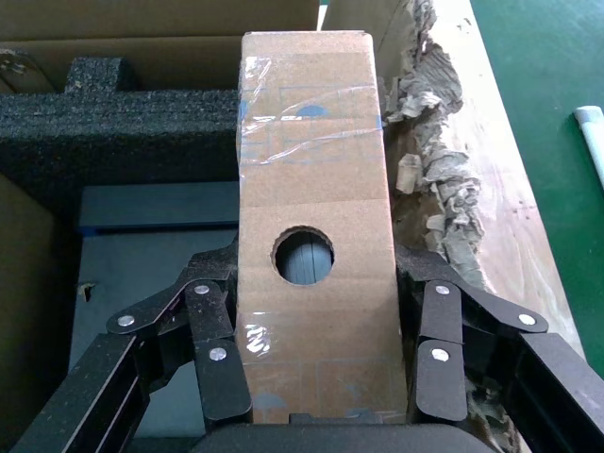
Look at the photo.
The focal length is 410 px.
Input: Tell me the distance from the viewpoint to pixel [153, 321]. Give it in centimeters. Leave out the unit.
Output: 10
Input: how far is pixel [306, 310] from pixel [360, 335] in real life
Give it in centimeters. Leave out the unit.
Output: 2
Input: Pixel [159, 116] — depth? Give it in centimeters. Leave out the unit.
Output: 32
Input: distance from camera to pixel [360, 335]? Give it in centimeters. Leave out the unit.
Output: 12
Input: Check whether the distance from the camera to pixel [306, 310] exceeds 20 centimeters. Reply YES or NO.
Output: NO
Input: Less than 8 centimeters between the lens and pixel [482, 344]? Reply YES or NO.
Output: NO
